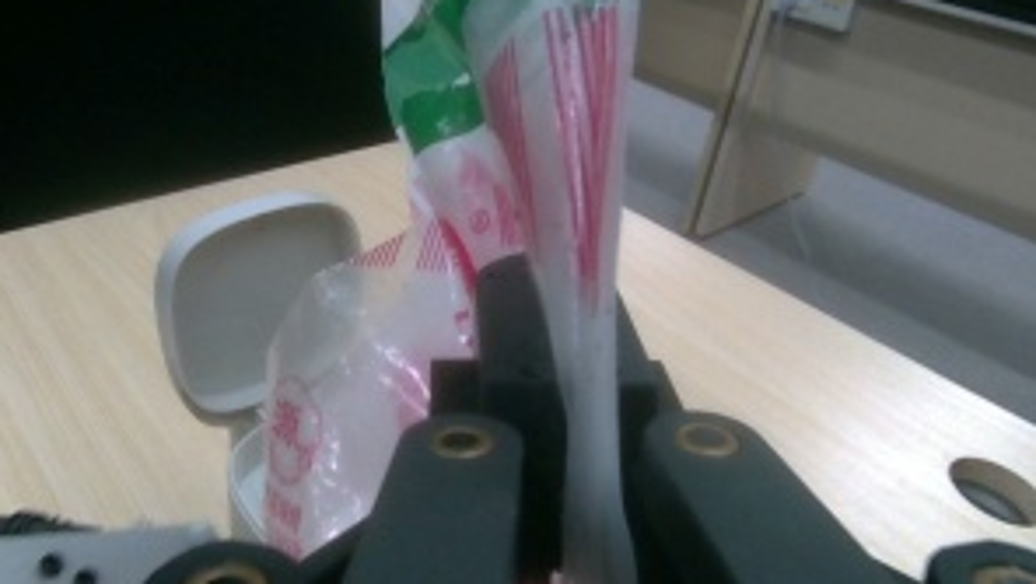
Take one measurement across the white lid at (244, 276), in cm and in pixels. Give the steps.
Actual size ~ 7.4 cm
Edges: (177, 381), (298, 193)
Size in pixels = sqrt((298 - 177)**2 + (381 - 193)**2) = 224 px
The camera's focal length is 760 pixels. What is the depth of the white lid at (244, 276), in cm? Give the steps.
Distance from the camera = focal length * actual size / size in pixels = 760 * 7.4 / 224 = 25.1 cm
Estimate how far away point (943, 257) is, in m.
2.027
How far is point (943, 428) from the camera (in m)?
0.464
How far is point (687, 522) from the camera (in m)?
0.061
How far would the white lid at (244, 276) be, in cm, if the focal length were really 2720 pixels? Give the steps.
Distance from the camera = focal length * actual size / size in pixels = 2720 * 7.4 / 224 = 89.9 cm
